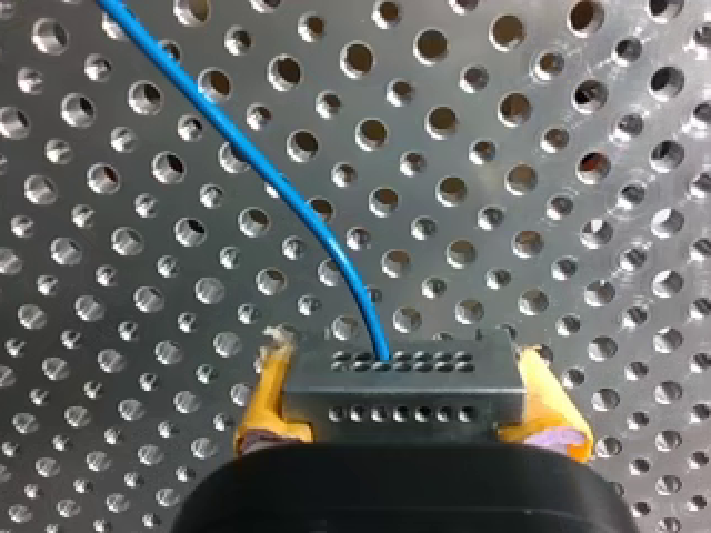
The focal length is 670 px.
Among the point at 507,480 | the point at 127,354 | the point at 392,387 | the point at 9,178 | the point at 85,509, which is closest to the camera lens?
the point at 507,480

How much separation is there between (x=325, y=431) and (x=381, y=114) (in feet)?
0.323

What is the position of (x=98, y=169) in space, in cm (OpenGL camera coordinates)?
(-7.5, 2.8, -20.2)

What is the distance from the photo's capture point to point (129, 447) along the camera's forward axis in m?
0.243

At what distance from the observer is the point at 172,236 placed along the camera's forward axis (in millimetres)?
208

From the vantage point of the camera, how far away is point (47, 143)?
19.9cm

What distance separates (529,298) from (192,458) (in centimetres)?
13.3

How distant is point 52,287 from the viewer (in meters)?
0.222

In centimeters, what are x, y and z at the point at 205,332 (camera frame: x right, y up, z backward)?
(-4.9, -2.1, -22.1)

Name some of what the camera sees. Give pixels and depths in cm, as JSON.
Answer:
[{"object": "grey connector", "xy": [407, 387], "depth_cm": 11.8}]

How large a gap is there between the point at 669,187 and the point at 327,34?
0.105 meters

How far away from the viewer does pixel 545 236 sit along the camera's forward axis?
197 millimetres

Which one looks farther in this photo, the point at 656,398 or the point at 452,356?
the point at 656,398

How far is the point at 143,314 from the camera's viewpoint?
220 mm

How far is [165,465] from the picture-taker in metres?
0.246

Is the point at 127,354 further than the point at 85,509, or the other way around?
the point at 85,509

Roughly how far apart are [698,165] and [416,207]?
80 millimetres

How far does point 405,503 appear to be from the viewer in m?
0.078
